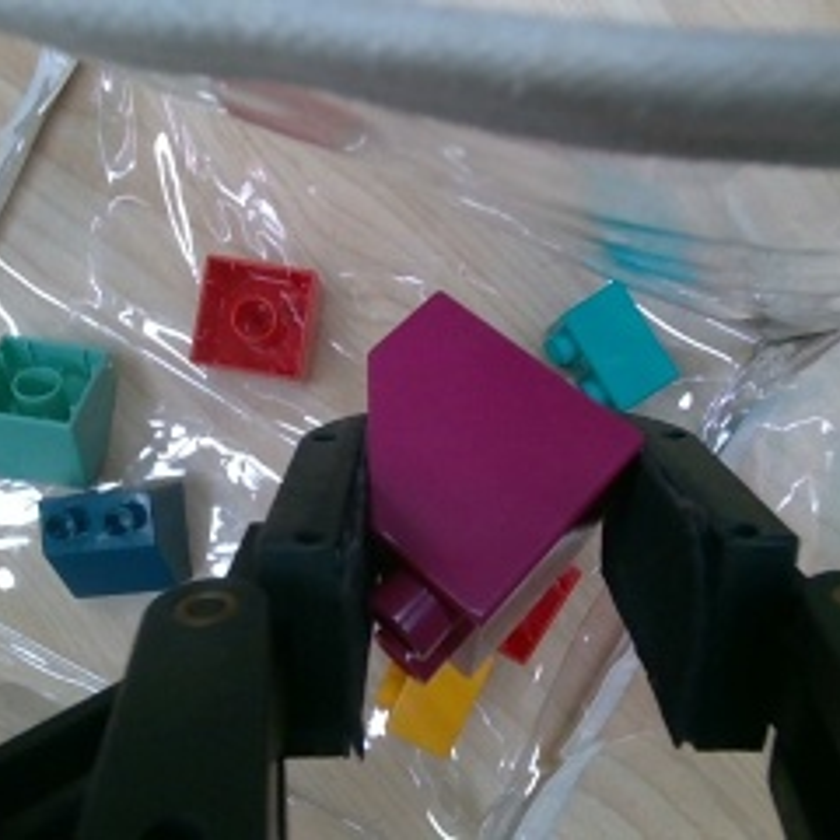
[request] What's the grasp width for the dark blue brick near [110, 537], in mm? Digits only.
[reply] 39
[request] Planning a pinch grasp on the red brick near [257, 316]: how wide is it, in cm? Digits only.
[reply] 3.3
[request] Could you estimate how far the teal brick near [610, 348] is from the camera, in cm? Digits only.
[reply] 20.4
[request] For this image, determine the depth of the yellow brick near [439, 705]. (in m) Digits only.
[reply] 0.206
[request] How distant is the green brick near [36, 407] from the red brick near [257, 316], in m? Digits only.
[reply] 0.067
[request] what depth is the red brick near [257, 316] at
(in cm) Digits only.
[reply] 21.6
